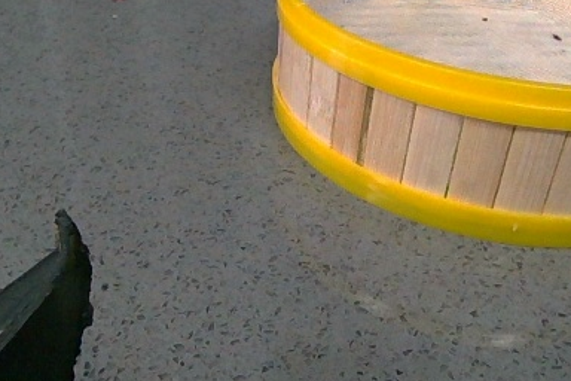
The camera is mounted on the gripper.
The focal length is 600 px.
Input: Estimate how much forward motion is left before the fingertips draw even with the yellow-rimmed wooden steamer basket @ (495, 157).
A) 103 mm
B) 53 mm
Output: A
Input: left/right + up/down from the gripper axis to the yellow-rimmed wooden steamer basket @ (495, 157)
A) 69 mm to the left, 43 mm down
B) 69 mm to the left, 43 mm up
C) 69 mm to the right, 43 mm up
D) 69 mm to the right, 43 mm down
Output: D
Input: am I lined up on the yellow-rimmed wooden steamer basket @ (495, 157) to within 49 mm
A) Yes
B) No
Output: B
